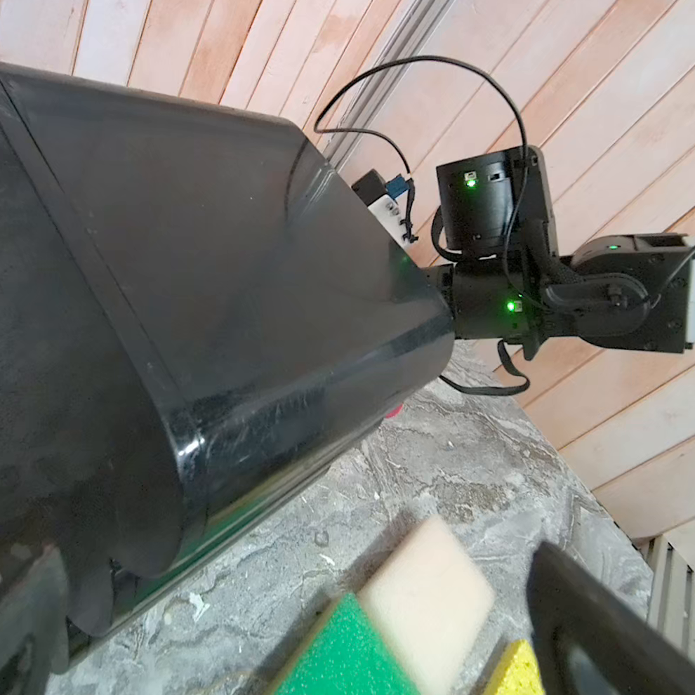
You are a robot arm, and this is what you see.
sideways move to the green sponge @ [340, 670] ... right 27mm
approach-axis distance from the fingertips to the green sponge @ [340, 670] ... 90mm
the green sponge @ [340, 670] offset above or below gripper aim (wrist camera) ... down 213mm
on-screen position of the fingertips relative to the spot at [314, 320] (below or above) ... below
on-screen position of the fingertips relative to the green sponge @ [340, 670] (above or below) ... above
